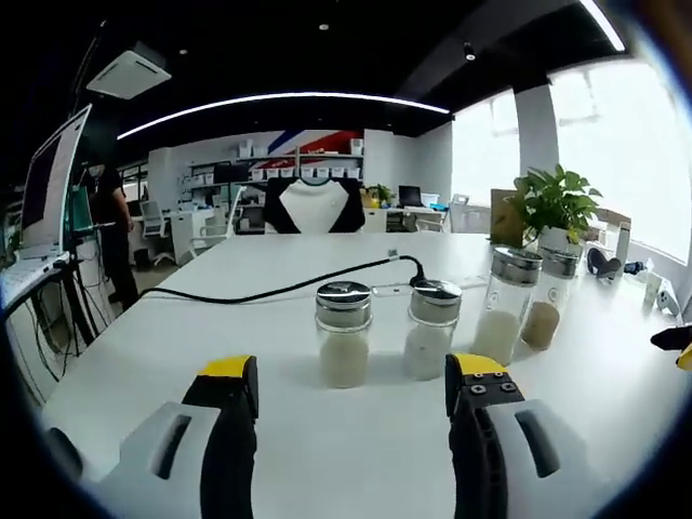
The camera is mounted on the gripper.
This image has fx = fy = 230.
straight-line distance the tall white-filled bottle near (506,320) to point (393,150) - 17.5 ft
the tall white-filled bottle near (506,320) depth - 0.6 ft
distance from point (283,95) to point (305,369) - 12.2 ft
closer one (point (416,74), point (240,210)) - point (416,74)
